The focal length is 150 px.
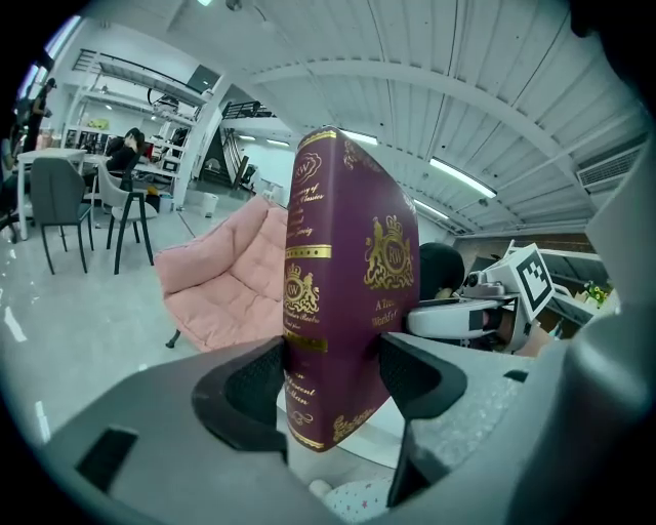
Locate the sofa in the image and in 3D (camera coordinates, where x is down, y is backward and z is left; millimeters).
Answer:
(231, 277), at (94, -736, 510)

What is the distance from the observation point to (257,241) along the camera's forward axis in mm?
862

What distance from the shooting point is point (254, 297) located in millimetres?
748

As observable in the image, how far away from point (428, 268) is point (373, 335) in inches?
45.37

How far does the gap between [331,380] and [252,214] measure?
94.1 cm

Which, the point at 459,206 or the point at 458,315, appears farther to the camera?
the point at 459,206

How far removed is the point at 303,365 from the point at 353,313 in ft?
0.127

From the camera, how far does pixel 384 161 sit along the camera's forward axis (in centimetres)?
369.5

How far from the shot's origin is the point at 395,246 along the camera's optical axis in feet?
0.353

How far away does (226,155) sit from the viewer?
4667mm

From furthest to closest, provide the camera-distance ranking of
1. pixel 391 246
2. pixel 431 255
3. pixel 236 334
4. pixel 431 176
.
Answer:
pixel 431 176 → pixel 431 255 → pixel 236 334 → pixel 391 246

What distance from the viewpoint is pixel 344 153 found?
0.262ft

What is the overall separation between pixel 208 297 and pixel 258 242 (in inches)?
16.36

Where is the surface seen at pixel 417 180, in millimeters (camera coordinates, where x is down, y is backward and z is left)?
(-2205, -3723, -2505)

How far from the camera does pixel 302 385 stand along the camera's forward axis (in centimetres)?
7.2

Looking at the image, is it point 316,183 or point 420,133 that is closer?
point 316,183

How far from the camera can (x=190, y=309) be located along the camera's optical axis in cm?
45.7

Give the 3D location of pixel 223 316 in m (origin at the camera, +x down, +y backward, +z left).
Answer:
(0.236, -0.552, 0.431)
